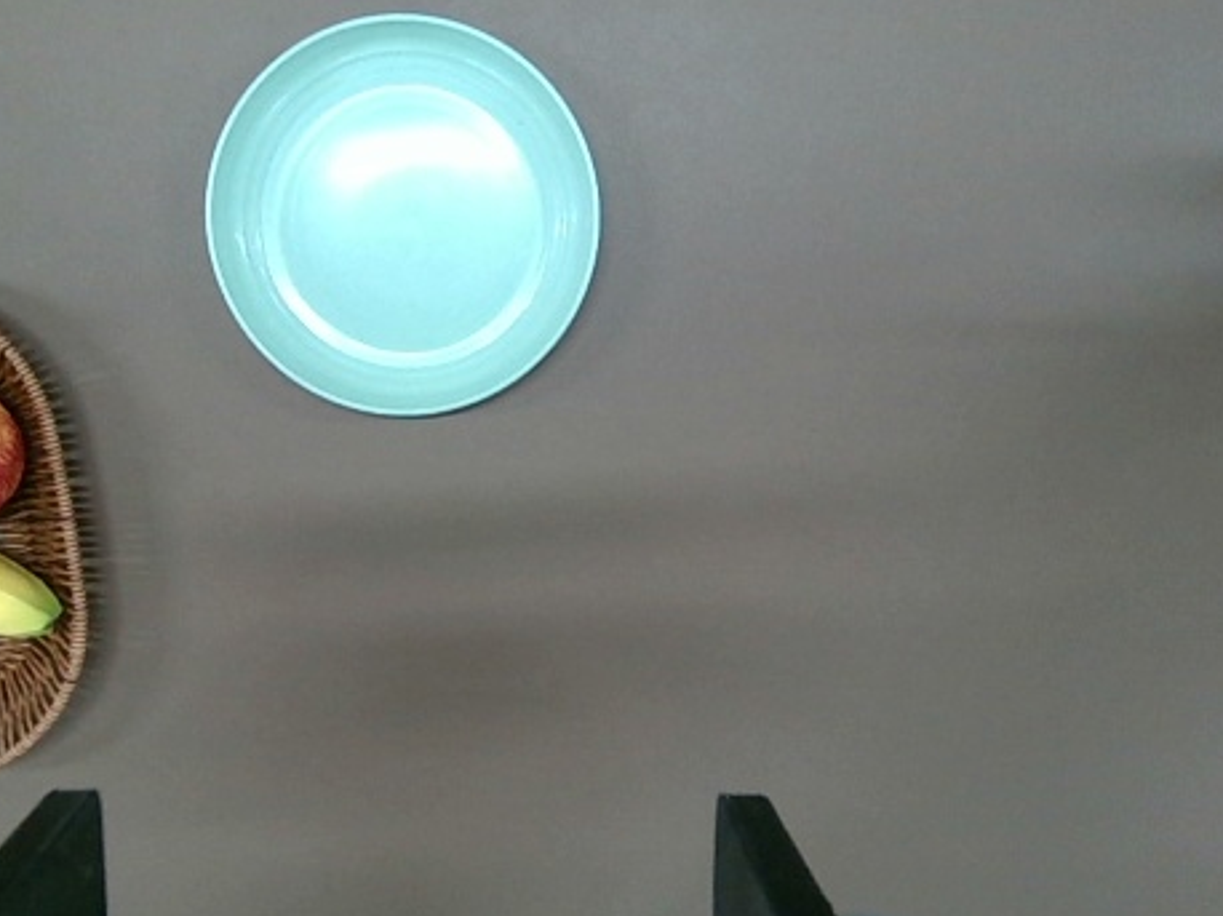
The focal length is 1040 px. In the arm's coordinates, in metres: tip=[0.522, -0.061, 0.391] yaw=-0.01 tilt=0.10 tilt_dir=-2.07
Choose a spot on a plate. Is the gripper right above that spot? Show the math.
Plate: at (404, 214)
Spot straight below the gripper: (494, 411)
Gap right in the picture ≈ -0.044 m
Gap up in the picture ≈ 0.104 m
Picture right, in the arm's axes = (cos(yaw), sin(yaw)) = (cos(-0.01), sin(-0.01)) = (1.000, -0.010)
Picture up, in the arm's axes = (-sin(yaw), cos(yaw)) = (0.010, 1.000)
Move = gap right × picture right + gap up × picture up = -0.044 × (1.000, -0.010) + 0.104 × (0.010, 1.000) = (-0.043, 0.104) m
Goal = tip + move = (0.522, -0.061) + (-0.043, 0.104) = (0.479, 0.043) m
Distance to move = √((-0.043)² + 0.104²) = 0.113 m
Lined up (within 0.02 m)? 0.113 ≥ 0.02, so no
